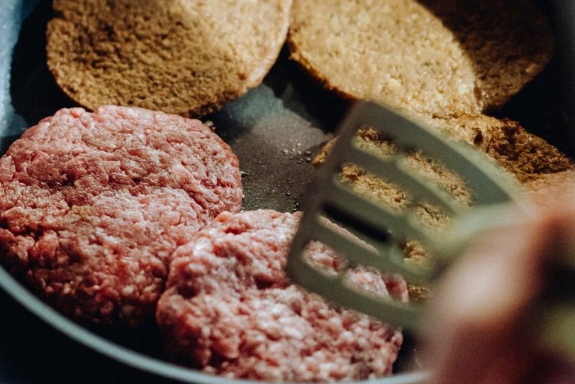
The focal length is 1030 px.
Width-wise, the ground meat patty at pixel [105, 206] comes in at 93 mm.
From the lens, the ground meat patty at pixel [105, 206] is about 377 mm away.
